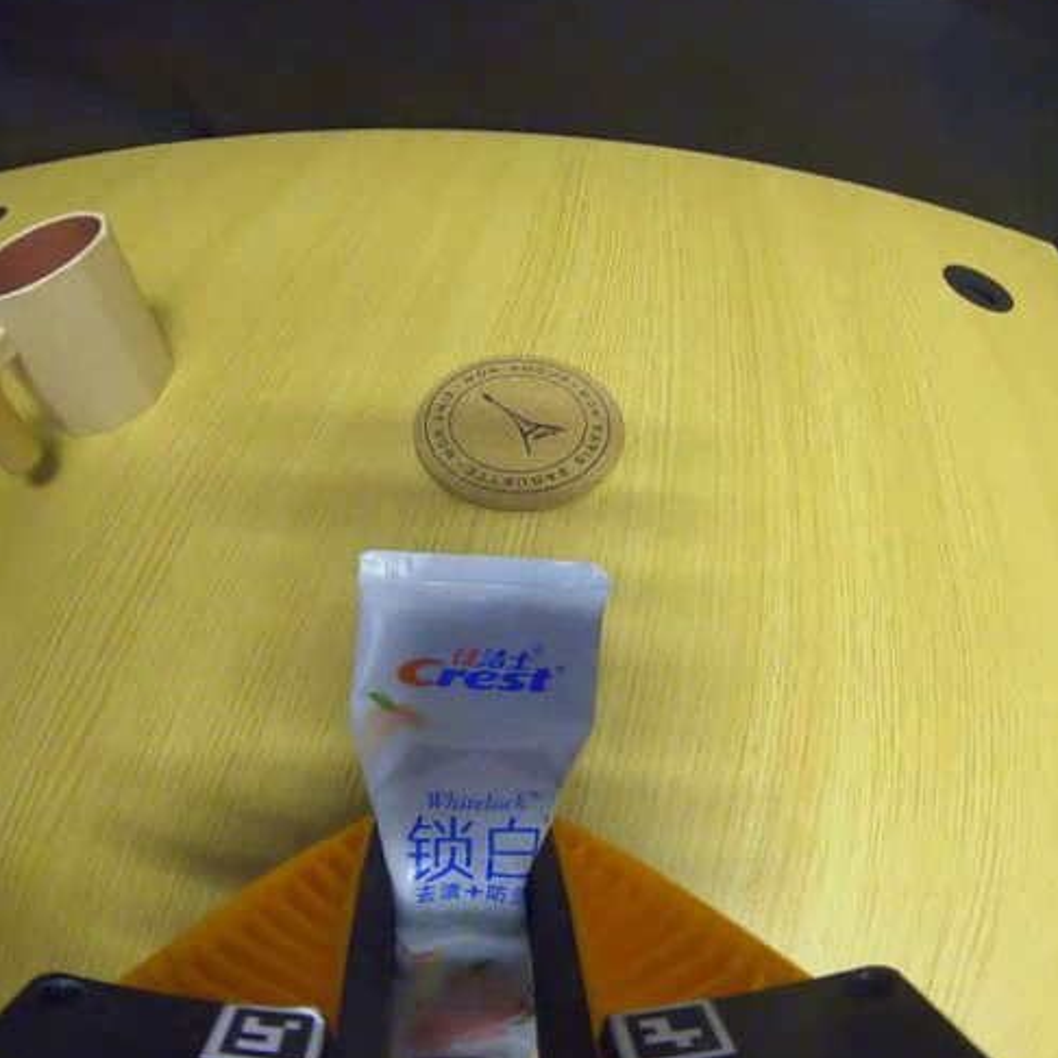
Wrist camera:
Given the cup and the toothpaste tube, return the one closer to the camera. toothpaste tube
Need depth of the coaster from the camera. (in centimeters) 30.7
What's the actual width across the coaster, in centimeters? 9.2
